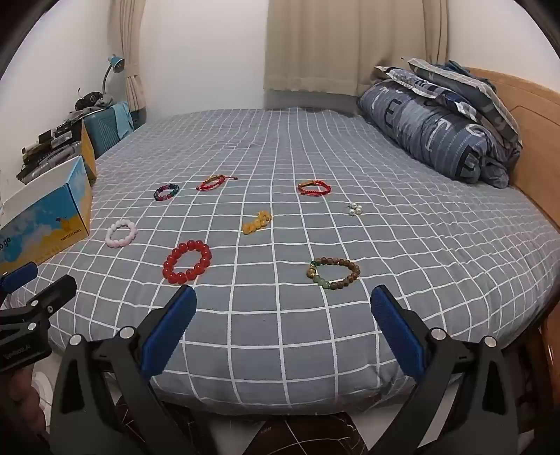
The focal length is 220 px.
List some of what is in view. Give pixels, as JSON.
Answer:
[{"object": "brown wooden bead bracelet", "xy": [333, 272]}]

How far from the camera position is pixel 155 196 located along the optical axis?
402mm

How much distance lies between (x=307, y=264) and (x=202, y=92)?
4.391 feet

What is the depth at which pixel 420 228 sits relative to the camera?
0.344 meters

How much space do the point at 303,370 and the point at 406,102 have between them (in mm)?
1050

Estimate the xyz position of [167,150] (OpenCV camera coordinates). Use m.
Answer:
(-0.482, -0.317, 0.742)

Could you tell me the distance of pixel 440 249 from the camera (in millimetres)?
298

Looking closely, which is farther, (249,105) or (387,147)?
(249,105)

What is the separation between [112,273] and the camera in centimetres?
23.3

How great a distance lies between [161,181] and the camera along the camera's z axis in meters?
0.473

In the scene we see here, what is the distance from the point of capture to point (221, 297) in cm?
22.3

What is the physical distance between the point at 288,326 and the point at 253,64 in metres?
1.364

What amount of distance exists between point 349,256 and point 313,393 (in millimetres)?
183

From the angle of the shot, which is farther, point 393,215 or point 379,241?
point 393,215

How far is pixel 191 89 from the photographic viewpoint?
1067mm

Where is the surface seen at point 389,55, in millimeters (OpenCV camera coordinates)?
(623, -1044, 879)

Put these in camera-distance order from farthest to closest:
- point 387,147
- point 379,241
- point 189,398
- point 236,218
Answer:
point 387,147 → point 236,218 → point 379,241 → point 189,398

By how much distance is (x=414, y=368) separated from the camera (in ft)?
0.180
